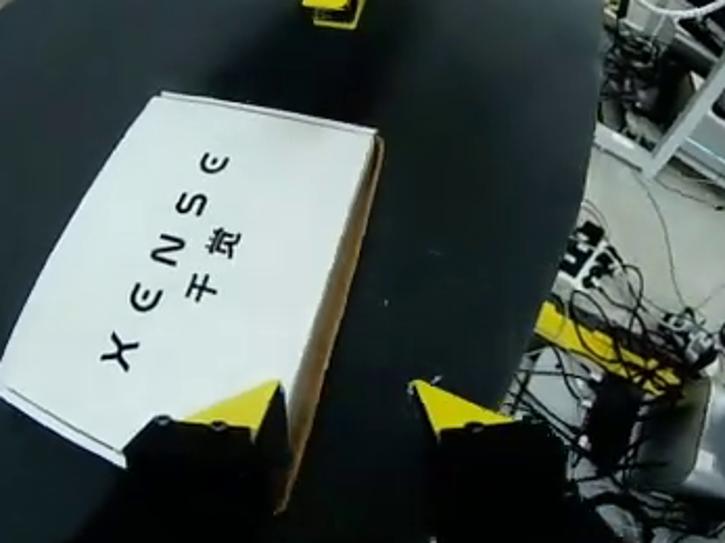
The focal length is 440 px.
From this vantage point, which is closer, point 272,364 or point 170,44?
point 272,364

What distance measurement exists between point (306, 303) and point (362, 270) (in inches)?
2.33

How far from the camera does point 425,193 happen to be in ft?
0.858

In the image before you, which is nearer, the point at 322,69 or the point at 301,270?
the point at 301,270

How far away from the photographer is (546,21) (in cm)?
37.2

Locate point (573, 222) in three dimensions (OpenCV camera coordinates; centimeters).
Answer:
(13.9, -3.0, 26.7)

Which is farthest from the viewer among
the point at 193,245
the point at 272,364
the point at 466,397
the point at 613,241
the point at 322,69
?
the point at 613,241

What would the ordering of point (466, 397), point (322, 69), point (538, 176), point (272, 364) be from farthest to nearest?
1. point (322, 69)
2. point (538, 176)
3. point (466, 397)
4. point (272, 364)

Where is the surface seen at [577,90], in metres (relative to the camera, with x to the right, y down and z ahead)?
(0.188, -0.151, 0.326)

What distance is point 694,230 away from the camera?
4.131 ft

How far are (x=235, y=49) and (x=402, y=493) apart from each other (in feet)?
1.079

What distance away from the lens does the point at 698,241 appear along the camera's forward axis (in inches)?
48.94

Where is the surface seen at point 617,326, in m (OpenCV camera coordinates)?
(0.675, 0.162, 1.029)

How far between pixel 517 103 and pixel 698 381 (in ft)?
2.679

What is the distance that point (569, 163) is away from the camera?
28.6 cm

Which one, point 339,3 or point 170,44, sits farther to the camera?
point 170,44

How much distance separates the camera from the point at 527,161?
0.281 metres

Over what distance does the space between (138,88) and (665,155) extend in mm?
1569

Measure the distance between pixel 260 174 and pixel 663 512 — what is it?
1083 millimetres

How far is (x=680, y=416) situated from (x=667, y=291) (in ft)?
1.852

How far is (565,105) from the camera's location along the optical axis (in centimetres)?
31.5

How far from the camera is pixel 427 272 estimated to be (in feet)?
0.785

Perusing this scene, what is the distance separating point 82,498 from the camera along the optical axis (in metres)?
0.168
